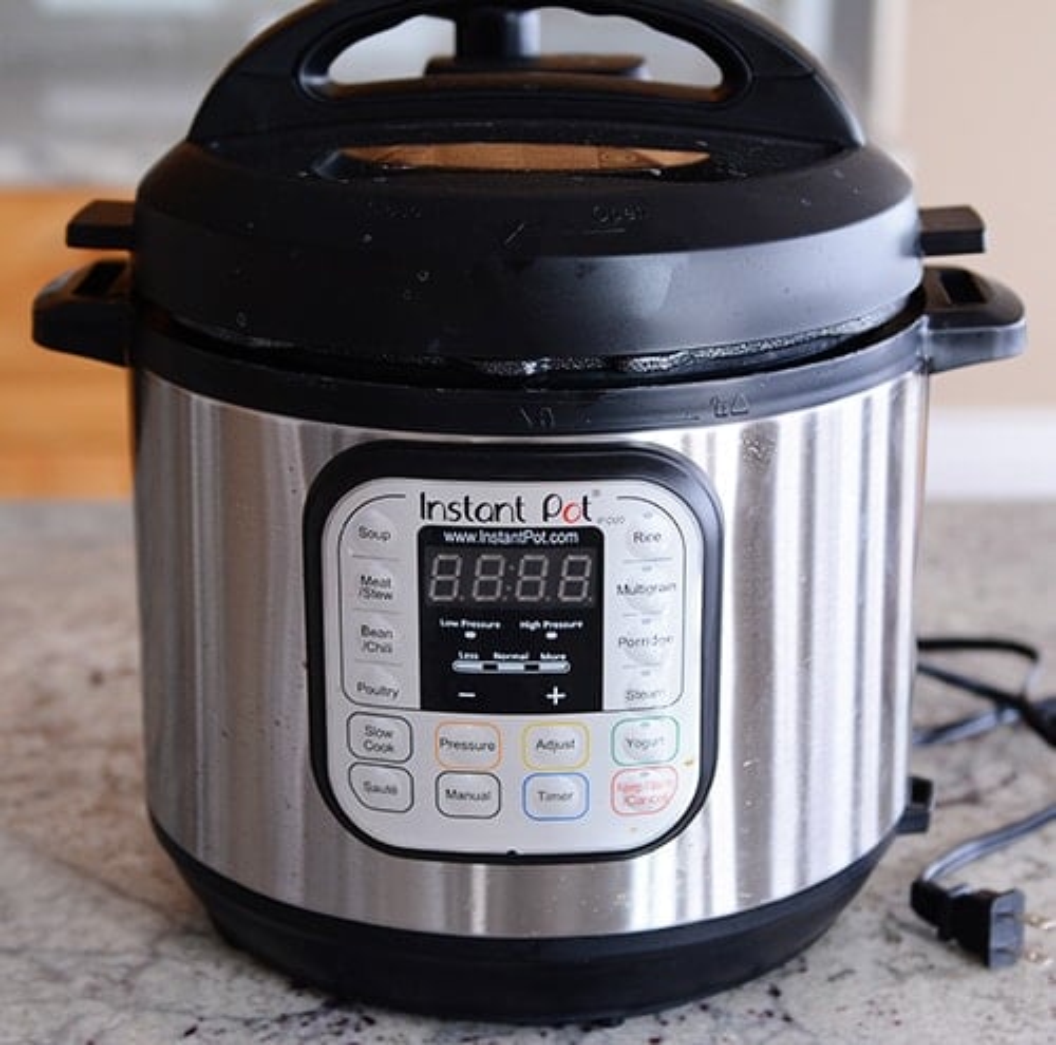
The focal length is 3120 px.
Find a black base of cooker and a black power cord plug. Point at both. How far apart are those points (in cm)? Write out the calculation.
Black base of cooker: at (522, 959), depth ≈ 101.0 cm
Black power cord plug: at (974, 919), depth ≈ 107.1 cm
Gap in the image plane ≈ 15.5 cm
Depth gap = 107.1 − 101.0 = 6.1 cm
Distance = √(gap in the image plane² + depth gap²) = √(15.5² + 6.1²) = 16.7 cm
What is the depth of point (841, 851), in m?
1.048
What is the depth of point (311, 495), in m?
0.978
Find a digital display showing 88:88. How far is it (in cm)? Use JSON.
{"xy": [512, 577], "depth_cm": 97.0}
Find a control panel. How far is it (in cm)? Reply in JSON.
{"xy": [514, 647], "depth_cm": 97.6}
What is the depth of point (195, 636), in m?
1.036
